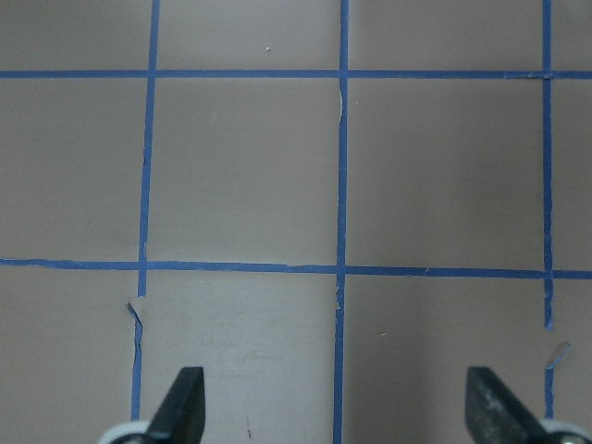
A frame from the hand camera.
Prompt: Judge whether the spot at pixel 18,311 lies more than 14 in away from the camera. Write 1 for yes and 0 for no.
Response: 1

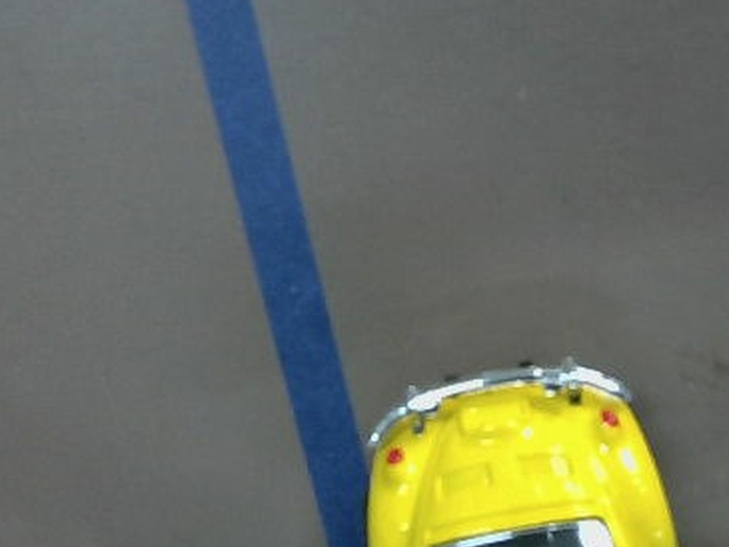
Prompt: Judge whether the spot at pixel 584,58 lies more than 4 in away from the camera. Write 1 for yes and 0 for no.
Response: 1

